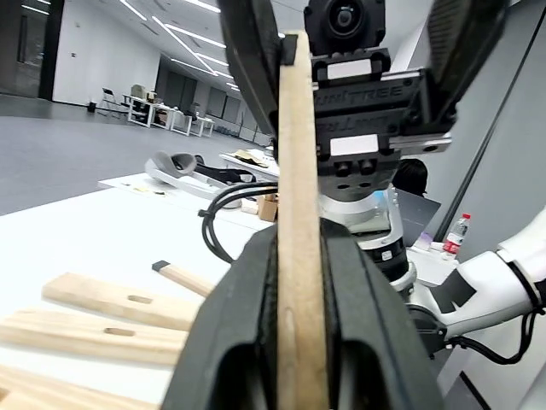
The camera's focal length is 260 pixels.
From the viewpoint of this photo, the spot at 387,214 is 23.7 cm away.
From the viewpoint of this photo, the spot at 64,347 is 24.9 cm away.
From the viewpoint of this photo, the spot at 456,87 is 9.4 cm away.
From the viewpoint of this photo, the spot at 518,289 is 26.6 cm away.
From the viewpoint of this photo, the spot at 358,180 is 14.3 cm away.
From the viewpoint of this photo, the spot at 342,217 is 22.4 cm away.
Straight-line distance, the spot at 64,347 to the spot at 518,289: 45.8 cm.
